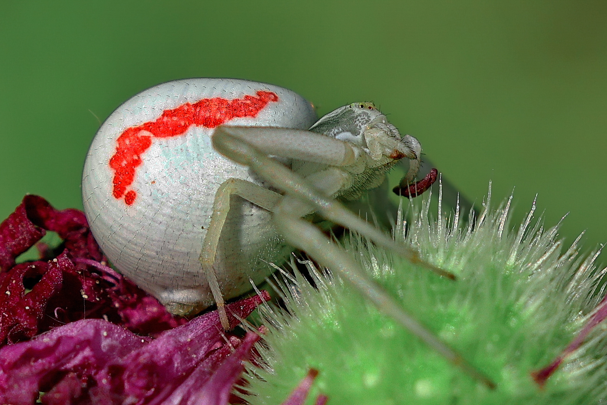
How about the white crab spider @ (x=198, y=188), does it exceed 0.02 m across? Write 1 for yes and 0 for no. 0
